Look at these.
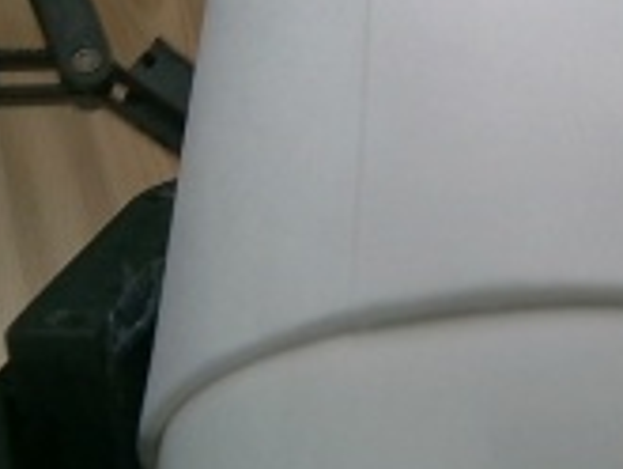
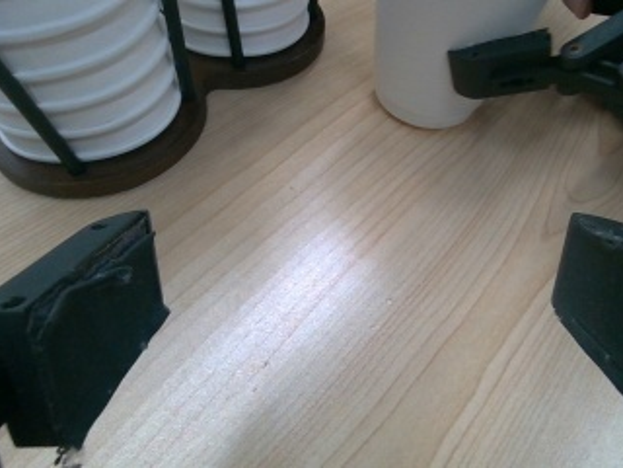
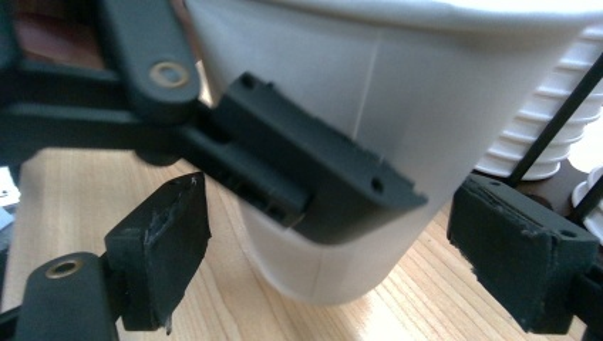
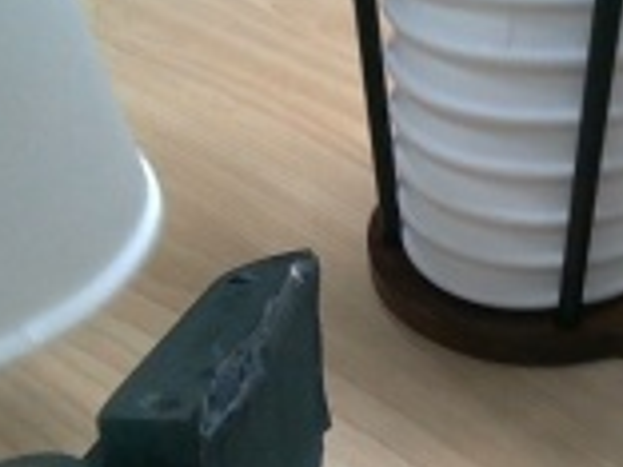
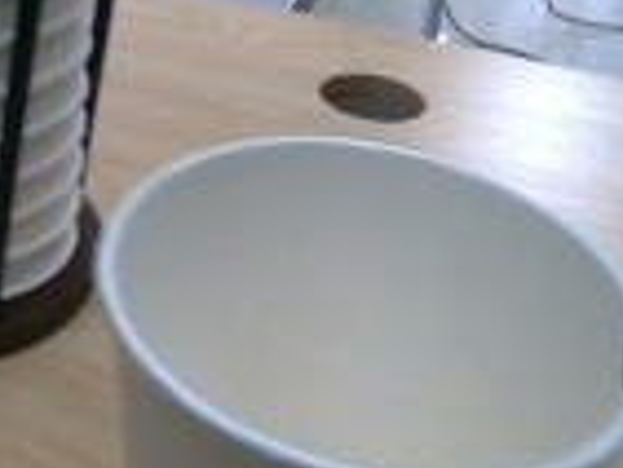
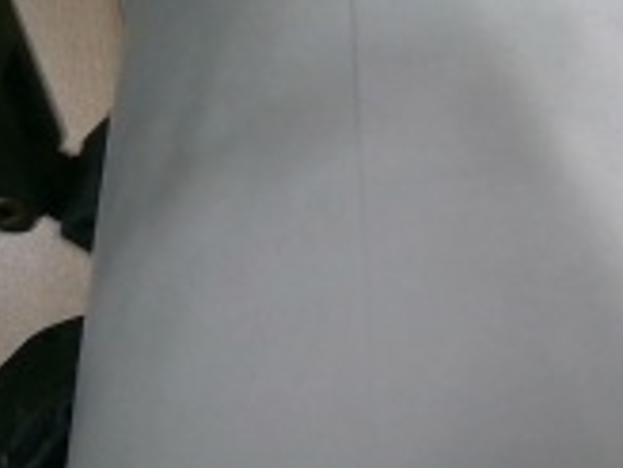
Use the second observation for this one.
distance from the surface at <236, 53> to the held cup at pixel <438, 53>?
4.2 in
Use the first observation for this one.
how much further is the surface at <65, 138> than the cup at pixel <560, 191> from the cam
9.8 in
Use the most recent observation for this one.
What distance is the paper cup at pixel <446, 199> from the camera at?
2.1 in
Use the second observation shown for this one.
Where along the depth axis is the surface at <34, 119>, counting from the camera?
6.5 in
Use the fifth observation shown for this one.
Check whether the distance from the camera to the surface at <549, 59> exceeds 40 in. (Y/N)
Y
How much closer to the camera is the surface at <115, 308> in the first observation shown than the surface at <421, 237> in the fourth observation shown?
6.9 in
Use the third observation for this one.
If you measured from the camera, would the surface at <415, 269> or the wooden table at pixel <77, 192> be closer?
the surface at <415, 269>
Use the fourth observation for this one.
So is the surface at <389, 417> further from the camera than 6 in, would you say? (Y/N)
Y
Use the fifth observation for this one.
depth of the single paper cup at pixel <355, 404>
8.7 in
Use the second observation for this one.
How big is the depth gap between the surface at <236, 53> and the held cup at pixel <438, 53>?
1.6 in
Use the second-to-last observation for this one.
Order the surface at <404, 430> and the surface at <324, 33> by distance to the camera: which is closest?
the surface at <404, 430>
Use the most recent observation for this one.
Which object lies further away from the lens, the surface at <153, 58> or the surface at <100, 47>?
the surface at <100, 47>
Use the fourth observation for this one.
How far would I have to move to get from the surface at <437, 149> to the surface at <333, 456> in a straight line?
3.3 in
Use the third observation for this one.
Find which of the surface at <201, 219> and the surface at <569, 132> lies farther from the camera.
the surface at <569, 132>
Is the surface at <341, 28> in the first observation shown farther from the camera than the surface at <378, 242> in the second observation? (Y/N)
N
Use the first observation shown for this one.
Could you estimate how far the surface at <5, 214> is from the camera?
11.5 in
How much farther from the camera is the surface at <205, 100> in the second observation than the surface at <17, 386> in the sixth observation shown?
6.1 in
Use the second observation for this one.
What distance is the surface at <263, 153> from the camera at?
8.6 in
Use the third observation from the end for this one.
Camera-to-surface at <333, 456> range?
8.9 in
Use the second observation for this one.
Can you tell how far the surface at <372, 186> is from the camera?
8.2 in
